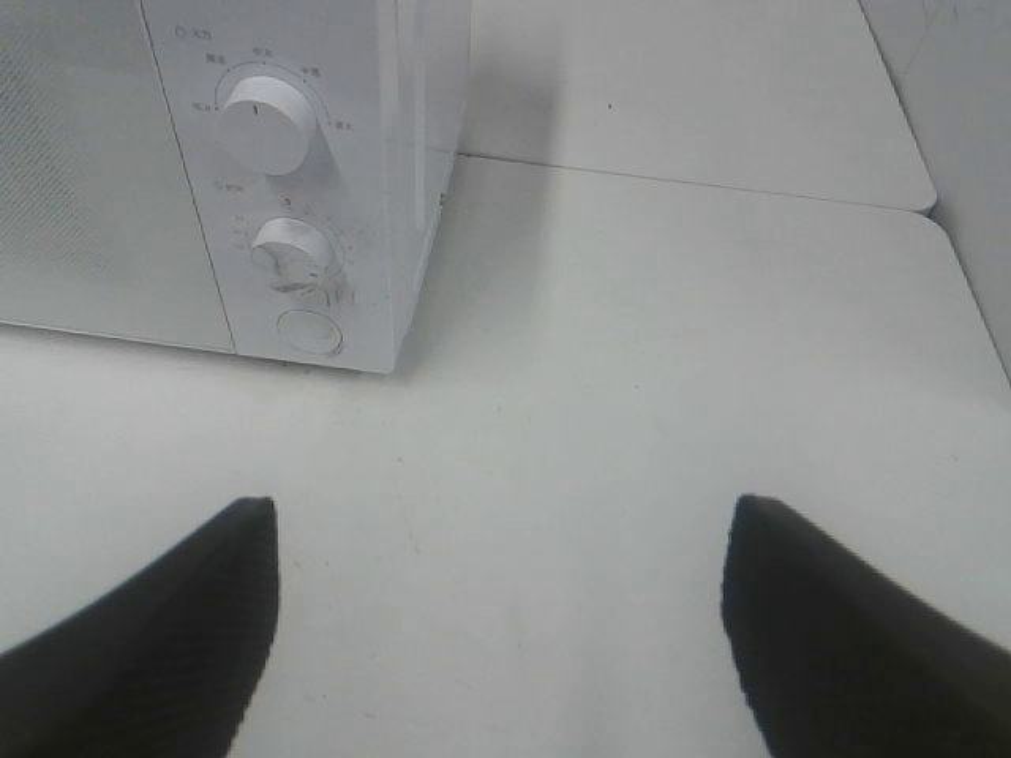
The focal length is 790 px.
[request] Imagine wiping the image blank with a sideways stroke beginning at the left border. Does the knob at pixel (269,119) vanish ahead of the centre point?
[reply] yes
[request] Cropping slivers off the image's lower edge, which object is lost sooner, the knob or the round button at pixel (310,332)?
[reply] the round button
[request] From the point of view of a person staring straight into this camera, is the knob toward their right or left?
[reply] right
